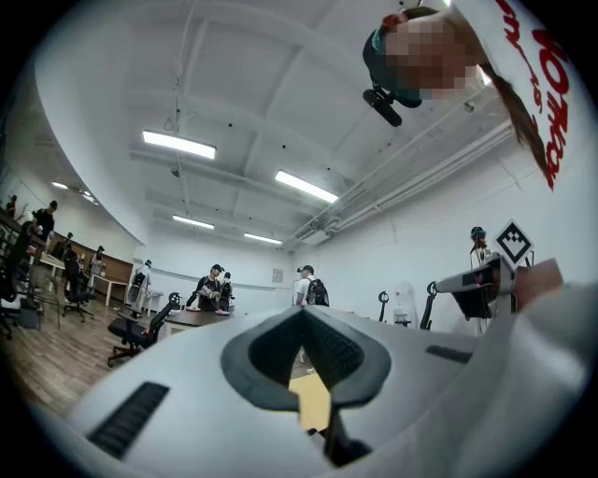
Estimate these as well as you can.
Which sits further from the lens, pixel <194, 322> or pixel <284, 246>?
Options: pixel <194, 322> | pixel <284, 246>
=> pixel <284, 246>
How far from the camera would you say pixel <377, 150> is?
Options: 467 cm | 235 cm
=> 235 cm
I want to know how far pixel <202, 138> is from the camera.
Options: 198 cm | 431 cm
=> 198 cm
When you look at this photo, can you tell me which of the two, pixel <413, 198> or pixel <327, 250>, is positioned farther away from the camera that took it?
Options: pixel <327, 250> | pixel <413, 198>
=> pixel <327, 250>
